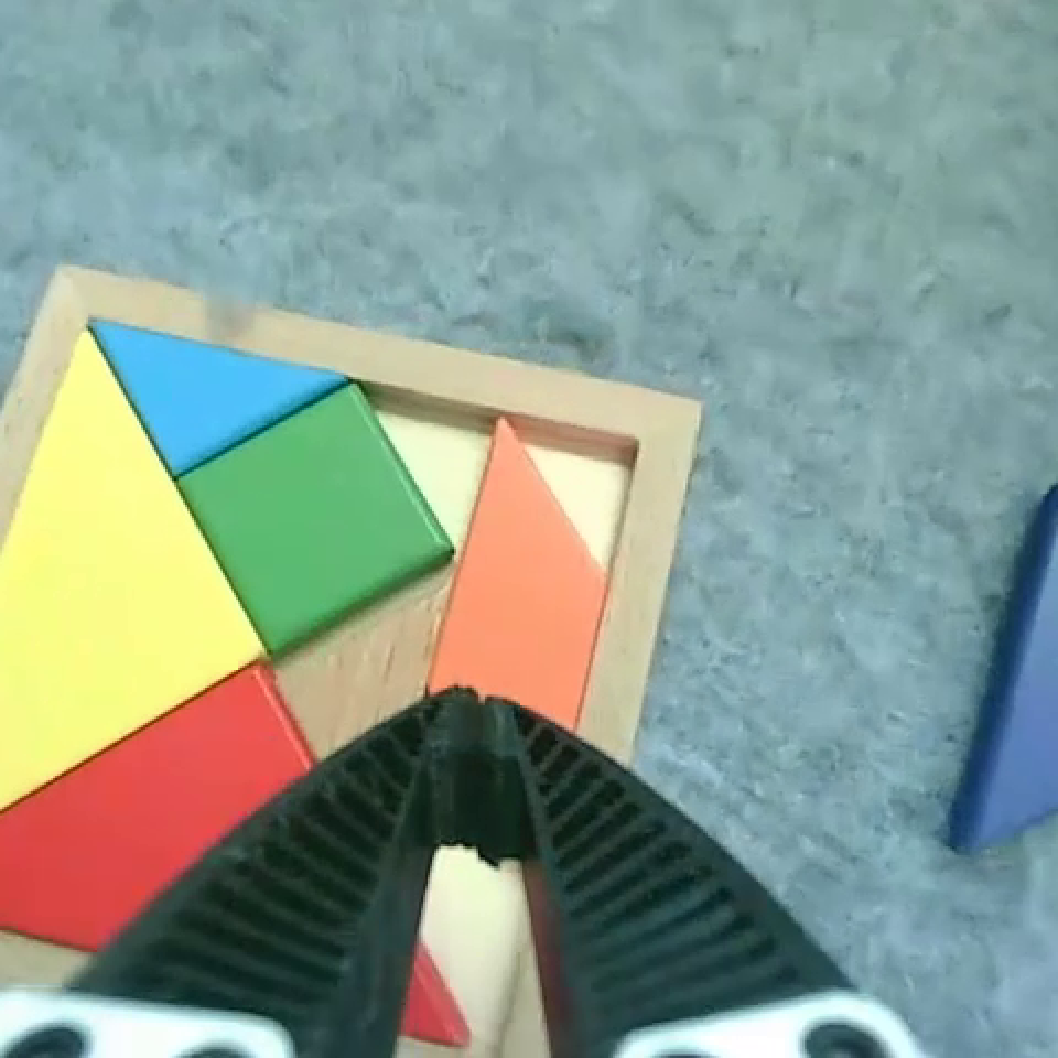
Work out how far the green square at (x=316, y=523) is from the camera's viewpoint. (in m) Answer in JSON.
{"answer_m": 0.168}
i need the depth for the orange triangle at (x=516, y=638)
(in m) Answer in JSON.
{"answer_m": 0.165}
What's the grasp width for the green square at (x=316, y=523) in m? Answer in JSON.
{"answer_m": 0.034}
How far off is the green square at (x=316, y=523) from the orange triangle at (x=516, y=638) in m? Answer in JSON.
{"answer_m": 0.039}
